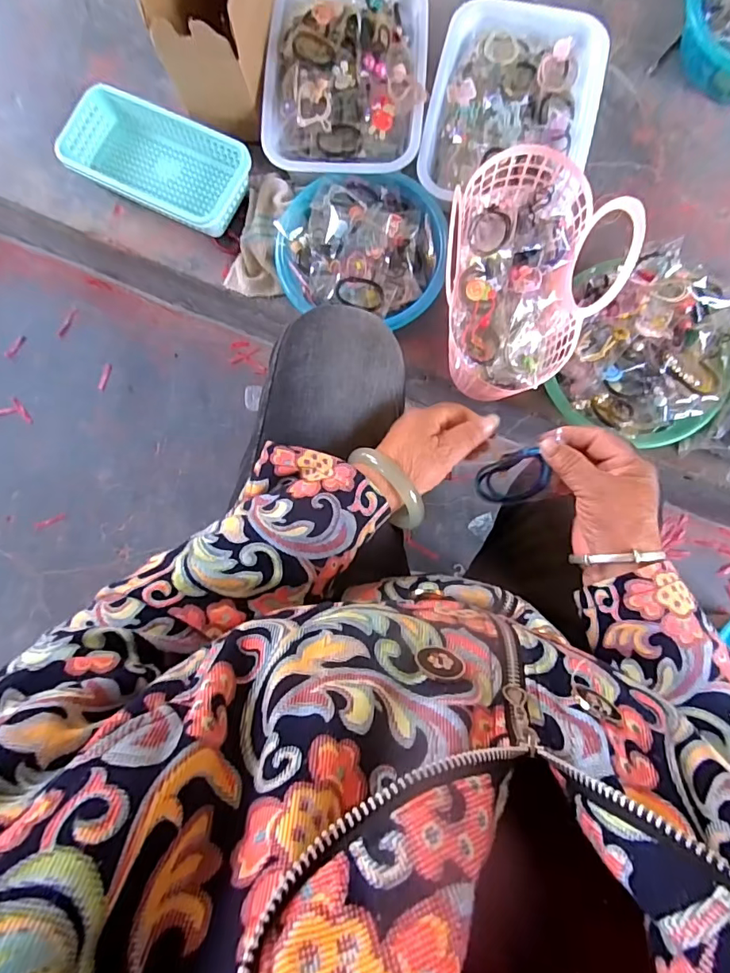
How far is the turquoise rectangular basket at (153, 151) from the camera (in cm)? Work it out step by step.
Endpoints: (68, 117), (245, 197)
True size ≈ 27.9 cm
Size in pixels = √((245 − 68)² + (197 − 117)²) = 194 px
Focal length ≈ 480 px
Distance = focal length × true size / size in pixels = 480 × 27.9 / 194 = 69.0 cm
